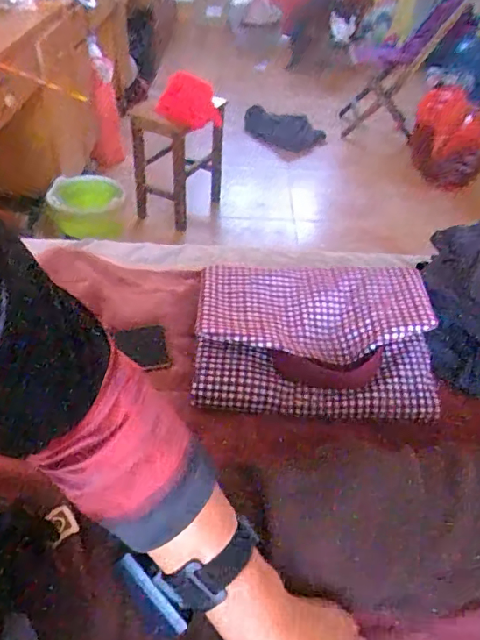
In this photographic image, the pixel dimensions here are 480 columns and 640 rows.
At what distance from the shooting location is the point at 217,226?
238.9cm

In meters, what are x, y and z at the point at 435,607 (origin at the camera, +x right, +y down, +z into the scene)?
(0.195, 0.286, 0.504)

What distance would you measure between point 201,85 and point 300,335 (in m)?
1.652

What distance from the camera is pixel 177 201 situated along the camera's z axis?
212.6cm

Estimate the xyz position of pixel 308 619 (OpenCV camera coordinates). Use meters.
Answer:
(0.050, 0.218, 0.369)

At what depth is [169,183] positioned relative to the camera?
2127 millimetres

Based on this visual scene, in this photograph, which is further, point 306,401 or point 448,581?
point 306,401

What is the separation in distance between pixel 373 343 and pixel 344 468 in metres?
0.162

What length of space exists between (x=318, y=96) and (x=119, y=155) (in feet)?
3.063

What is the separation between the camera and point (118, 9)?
7.929ft

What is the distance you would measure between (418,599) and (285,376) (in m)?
0.287

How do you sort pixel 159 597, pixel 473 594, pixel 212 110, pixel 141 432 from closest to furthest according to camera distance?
pixel 141 432, pixel 159 597, pixel 473 594, pixel 212 110

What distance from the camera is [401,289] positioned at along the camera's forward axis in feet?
2.321

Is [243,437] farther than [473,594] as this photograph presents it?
Yes

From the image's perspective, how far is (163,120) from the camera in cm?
205.4

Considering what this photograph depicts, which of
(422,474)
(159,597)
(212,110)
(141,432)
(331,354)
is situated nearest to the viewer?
(141,432)

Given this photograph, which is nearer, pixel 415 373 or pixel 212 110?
pixel 415 373

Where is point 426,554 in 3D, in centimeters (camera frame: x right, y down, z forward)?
(20.0, 25.2, 54.3)

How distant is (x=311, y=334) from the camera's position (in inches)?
27.35

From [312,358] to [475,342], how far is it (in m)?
0.213

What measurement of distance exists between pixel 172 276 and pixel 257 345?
27.0cm

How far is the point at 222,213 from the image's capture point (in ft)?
7.738

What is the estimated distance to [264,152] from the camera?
2.351 m
